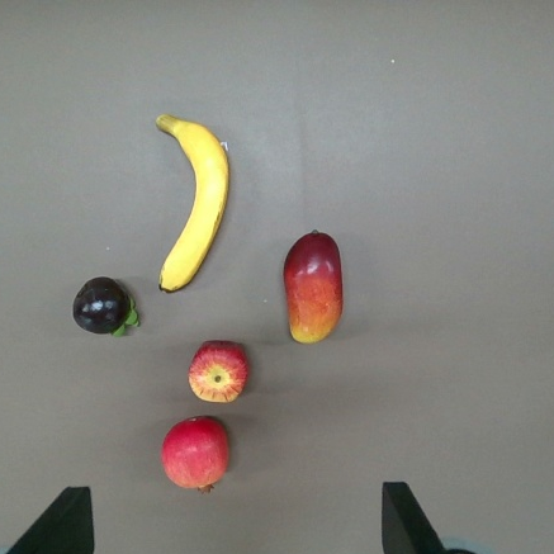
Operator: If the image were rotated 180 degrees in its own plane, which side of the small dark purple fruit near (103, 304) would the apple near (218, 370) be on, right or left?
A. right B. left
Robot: B.
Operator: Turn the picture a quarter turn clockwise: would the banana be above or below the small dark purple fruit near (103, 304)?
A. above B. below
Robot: B.
